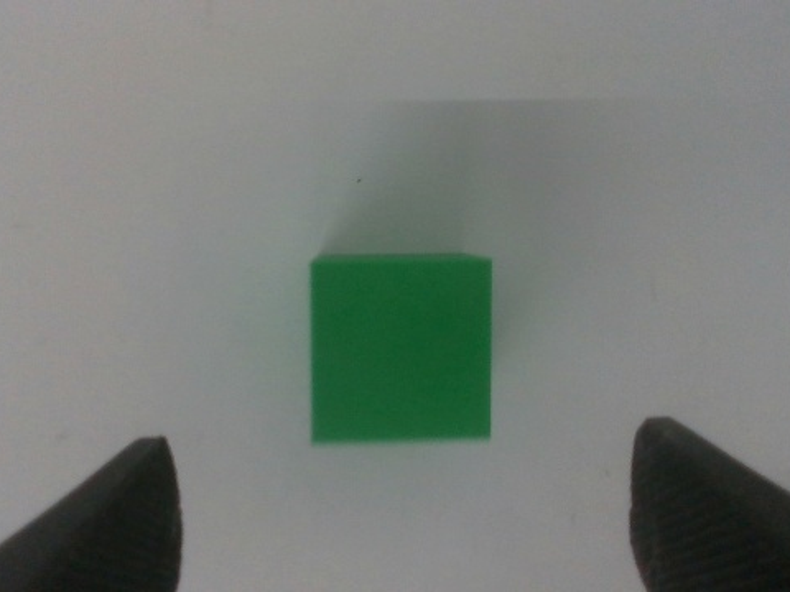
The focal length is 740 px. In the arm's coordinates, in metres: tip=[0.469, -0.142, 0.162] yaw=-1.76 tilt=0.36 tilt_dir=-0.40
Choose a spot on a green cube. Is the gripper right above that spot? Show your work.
Green cube: at (400, 349)
Going straight down, the gripper lands at: (386, 402)
Error right in the picture: about 0.004 m
Error up in the picture: about 0.014 m
Picture right, in the arm's axes = (cos(yaw), sin(yaw)) = (cos(-1.76), sin(-1.76)) = (-0.188, -0.982)
Picture up, in the arm's axes = (-sin(yaw), cos(yaw)) = (0.982, -0.188)
Move = error right * picture right + error up * picture up = 0.004 * (-0.188, -0.982) + 0.014 * (0.982, -0.188) = (0.013, -0.007) m
Target = tip + move = (0.469, -0.142) + (0.013, -0.007) = (0.482, -0.149) m
Length of the move = sqrt(0.013^2 + (-0.007)^2) = 0.015 m
Lined up (within 0.02 m)? 0.015 < 0.02, so yes
